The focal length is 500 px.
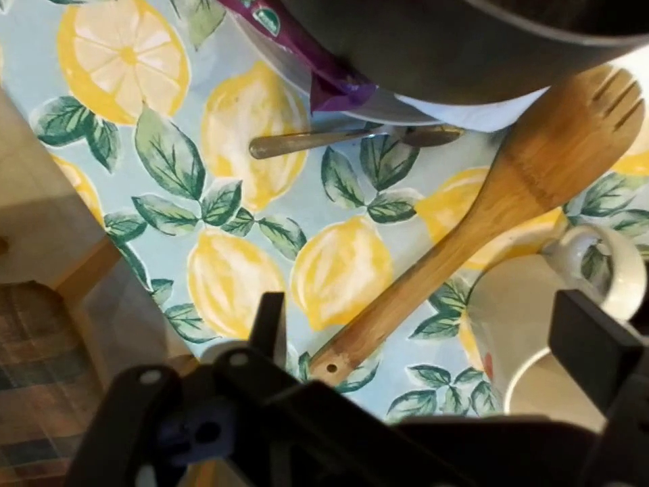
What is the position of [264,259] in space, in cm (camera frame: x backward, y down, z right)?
(-34.0, 1.1, -4.1)

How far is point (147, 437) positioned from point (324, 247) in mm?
243

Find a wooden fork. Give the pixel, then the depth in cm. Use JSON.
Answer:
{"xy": [466, 230], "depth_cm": 30.3}

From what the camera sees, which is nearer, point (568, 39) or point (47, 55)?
point (568, 39)

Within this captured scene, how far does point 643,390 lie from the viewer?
9.4cm

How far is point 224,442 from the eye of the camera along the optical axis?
0.12 meters

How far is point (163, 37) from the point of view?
288 mm

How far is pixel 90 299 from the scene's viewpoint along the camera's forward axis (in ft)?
4.09

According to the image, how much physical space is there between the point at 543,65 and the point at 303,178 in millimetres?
178

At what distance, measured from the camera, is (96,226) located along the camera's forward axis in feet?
3.88

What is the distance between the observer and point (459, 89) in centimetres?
18.5

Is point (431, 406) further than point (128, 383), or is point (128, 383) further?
point (431, 406)

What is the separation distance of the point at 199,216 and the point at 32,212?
1044mm

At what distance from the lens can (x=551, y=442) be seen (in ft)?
0.29

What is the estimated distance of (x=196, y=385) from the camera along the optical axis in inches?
4.46

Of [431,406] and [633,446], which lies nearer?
[633,446]

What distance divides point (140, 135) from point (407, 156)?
166 millimetres

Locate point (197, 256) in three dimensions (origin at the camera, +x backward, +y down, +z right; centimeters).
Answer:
(-34.3, 0.9, -8.7)

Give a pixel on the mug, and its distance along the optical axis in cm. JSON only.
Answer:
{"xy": [510, 308], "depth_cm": 27.7}
